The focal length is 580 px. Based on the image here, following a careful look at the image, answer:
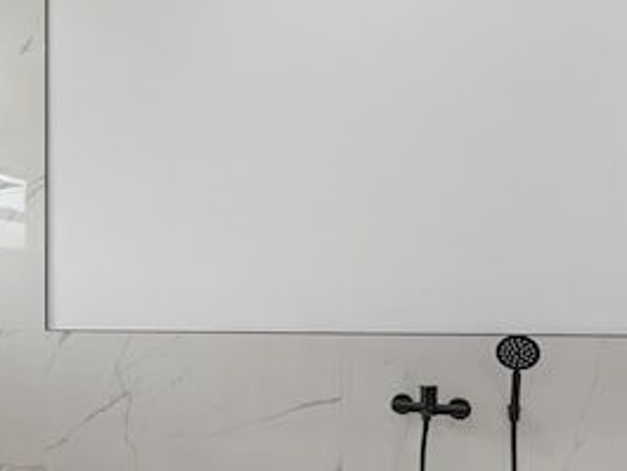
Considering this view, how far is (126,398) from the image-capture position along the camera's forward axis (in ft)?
6.04

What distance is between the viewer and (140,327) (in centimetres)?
189

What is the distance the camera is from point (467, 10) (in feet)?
5.84

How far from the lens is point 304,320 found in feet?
5.83

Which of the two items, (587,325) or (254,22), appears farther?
(254,22)

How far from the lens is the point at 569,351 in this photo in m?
1.59

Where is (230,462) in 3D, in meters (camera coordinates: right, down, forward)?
(-0.26, 0.72, 1.74)

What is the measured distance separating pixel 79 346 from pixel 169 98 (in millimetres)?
919

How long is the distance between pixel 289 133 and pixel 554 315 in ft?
2.87

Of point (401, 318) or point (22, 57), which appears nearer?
point (401, 318)

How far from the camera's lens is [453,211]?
1.72m

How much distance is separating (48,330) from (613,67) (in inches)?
72.8

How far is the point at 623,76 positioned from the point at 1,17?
209cm

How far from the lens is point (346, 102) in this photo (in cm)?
182

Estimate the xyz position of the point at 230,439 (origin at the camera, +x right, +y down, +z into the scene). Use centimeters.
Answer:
(-26, 64, 175)

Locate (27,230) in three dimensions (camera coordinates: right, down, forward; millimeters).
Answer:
(-1098, -25, 2052)

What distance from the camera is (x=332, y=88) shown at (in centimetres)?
184

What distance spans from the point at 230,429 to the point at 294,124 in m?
0.96

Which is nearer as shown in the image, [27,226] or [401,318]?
[401,318]

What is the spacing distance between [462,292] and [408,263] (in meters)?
0.16

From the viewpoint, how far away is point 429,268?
1.72 meters
